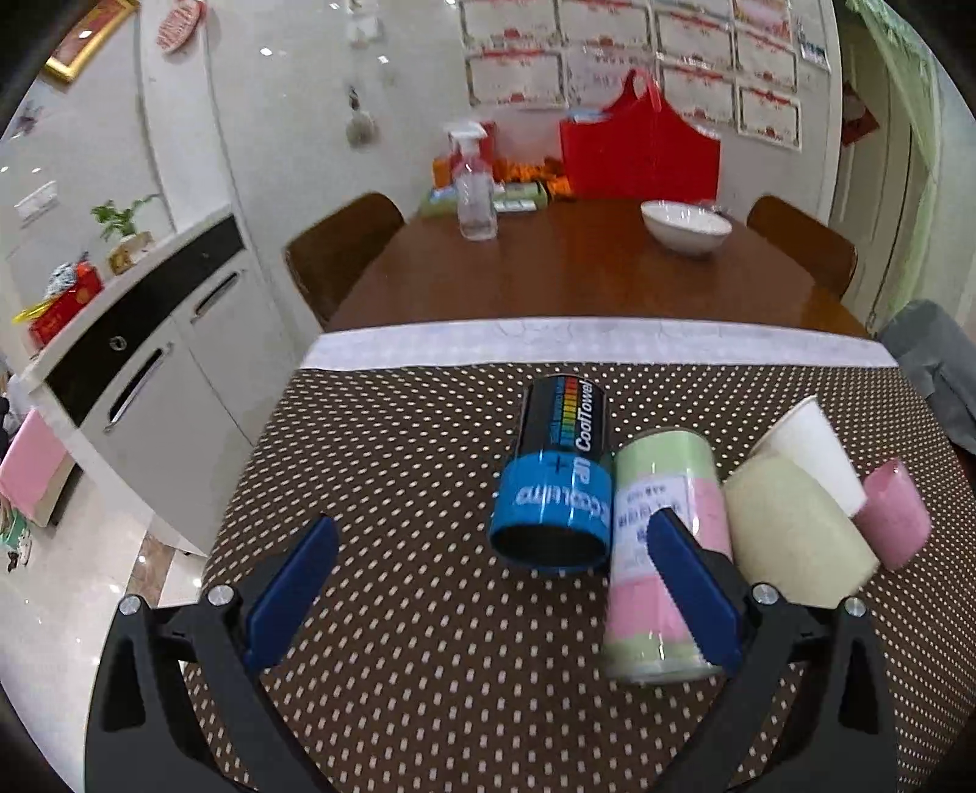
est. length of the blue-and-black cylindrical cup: 0.121 m
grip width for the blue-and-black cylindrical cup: 0.059 m
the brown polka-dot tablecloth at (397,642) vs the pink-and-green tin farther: the brown polka-dot tablecloth
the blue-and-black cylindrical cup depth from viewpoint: 0.182 m
